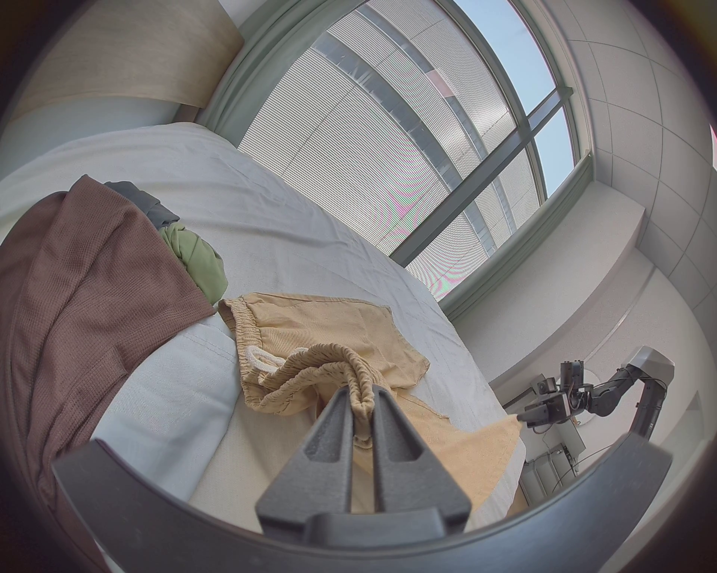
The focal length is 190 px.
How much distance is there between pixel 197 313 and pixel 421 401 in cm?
44.5

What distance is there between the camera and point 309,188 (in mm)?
1069

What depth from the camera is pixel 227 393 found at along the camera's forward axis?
0.152 meters

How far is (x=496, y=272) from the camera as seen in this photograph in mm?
1717

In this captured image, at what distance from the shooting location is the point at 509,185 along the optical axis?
1.316 metres

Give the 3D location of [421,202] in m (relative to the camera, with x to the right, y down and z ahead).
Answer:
(0.472, -0.626, 1.334)

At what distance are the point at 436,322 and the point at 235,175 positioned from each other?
1.124 meters

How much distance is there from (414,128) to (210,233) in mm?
1290

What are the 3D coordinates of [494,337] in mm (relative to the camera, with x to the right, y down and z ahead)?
(1398, 526, 1698)

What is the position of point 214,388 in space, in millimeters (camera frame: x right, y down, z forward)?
(-134, 95, 142)

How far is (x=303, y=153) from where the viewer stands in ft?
3.059

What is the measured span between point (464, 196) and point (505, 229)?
0.736 metres

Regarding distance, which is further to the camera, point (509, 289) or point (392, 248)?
point (509, 289)

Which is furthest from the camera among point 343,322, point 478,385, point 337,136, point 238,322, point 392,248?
point 392,248

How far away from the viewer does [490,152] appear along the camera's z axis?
1.164 m

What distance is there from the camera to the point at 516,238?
4.989 feet

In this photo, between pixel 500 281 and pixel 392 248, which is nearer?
pixel 392 248

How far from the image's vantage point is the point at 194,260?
0.184 metres

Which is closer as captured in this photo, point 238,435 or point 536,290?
point 238,435

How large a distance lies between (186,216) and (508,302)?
94.42 inches

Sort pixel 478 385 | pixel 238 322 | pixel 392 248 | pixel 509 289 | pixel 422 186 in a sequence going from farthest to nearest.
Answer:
pixel 509 289
pixel 392 248
pixel 422 186
pixel 478 385
pixel 238 322

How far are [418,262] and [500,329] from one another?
1163 mm

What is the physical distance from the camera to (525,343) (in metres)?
1.460
